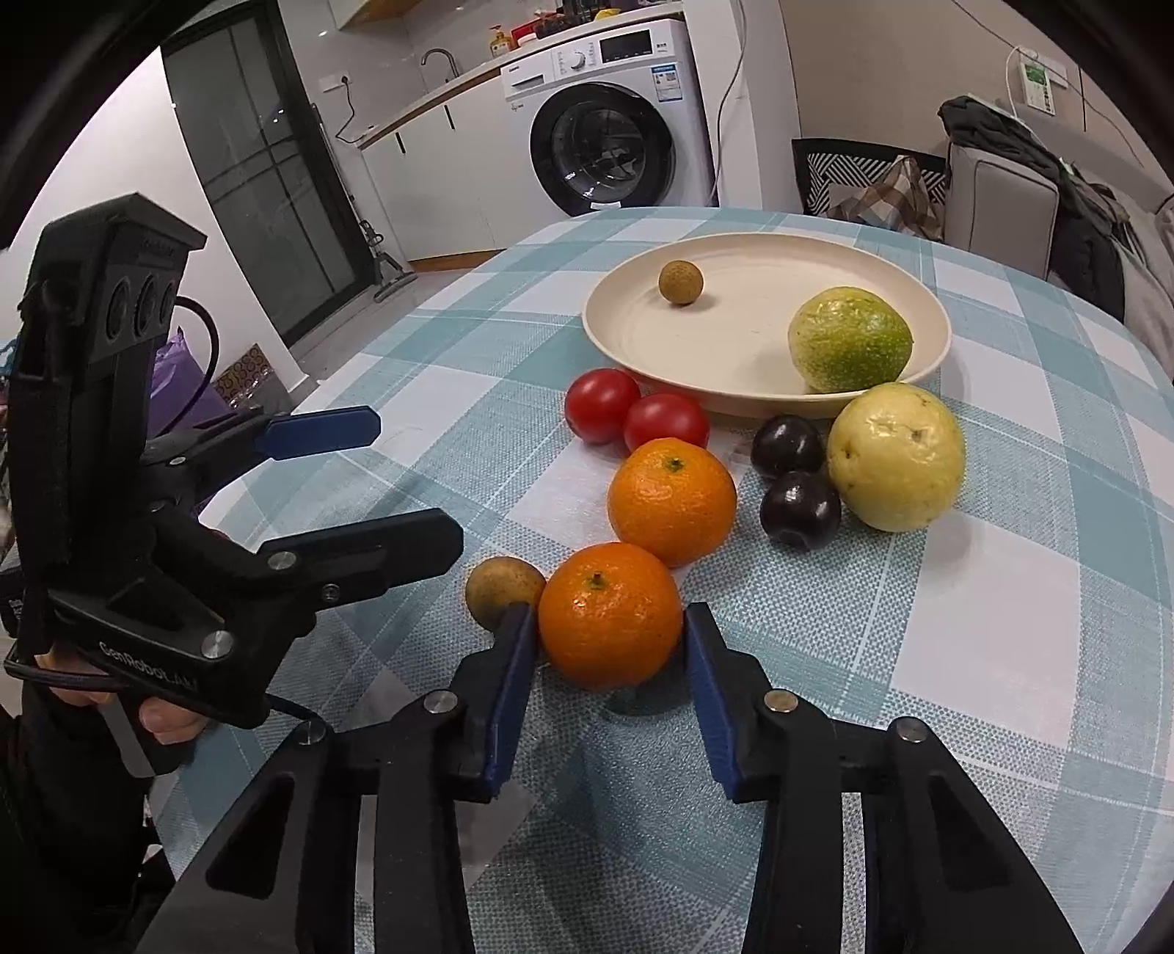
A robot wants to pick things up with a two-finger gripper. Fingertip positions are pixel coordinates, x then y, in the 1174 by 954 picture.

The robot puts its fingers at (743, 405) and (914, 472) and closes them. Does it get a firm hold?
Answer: No

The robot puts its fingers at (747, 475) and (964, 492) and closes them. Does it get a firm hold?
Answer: Yes

